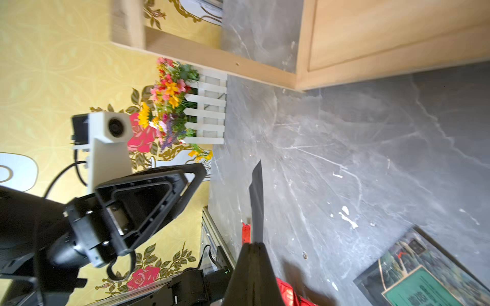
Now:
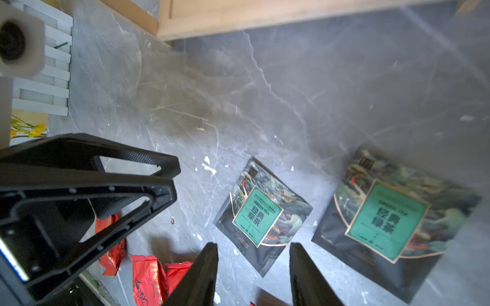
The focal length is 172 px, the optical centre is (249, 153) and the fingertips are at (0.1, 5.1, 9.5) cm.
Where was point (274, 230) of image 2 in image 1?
out of view
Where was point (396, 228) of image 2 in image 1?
out of view
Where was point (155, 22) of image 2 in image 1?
[292, 76]
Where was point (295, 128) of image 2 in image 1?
out of view
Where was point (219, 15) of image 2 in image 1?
[370, 62]
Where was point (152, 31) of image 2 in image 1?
[289, 85]
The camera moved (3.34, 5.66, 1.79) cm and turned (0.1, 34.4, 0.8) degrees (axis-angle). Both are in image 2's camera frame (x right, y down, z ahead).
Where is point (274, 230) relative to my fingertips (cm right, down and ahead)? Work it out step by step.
In image 1: out of view, so can't triangulate
Estimated depth ≈ 18.3 cm
Right of the camera ≈ 2.6 cm
Down from the camera ≈ 7.6 cm
Offset = (right, down, depth) - fingertips = (2.6, 7.6, 18.3) - (0.1, 5.1, 9.5) = (2.5, 2.5, 8.8) cm
Is that point where the fingertips would close? no
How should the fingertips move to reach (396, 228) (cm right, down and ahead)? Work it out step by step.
In image 1: out of view, so can't triangulate
Estimated depth ≈ 13.7 cm
Right of the camera ≈ 11.7 cm
Down from the camera ≈ 5.6 cm
Offset = (right, down, depth) - fingertips = (11.7, 5.6, 13.7) - (0.1, 5.1, 9.5) = (11.6, 0.5, 4.2) cm
Is that point where the fingertips would close? no
